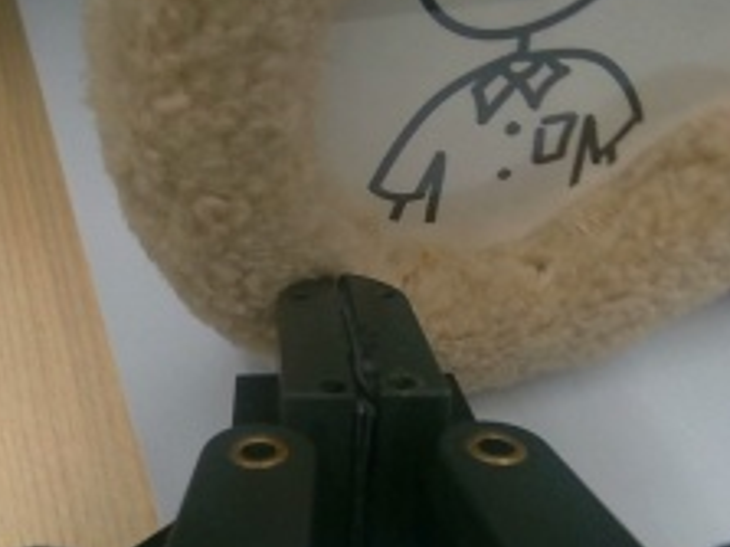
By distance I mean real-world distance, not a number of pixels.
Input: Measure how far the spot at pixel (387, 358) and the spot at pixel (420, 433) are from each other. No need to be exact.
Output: 1 centimeter
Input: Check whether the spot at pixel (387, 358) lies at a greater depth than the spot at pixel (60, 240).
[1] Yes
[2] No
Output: [2]
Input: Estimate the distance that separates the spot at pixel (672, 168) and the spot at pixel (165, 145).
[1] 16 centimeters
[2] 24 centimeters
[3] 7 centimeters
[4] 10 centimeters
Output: [4]
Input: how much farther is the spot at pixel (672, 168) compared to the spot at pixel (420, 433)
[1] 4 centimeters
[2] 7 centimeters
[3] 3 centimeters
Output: [2]
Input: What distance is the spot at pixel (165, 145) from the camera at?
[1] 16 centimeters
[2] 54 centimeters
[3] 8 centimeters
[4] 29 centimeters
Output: [3]
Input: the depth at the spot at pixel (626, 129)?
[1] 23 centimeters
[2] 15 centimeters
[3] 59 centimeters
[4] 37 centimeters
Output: [2]
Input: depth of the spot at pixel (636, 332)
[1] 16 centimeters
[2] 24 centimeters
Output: [1]
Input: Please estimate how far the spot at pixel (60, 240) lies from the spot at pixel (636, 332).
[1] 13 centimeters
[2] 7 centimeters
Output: [1]
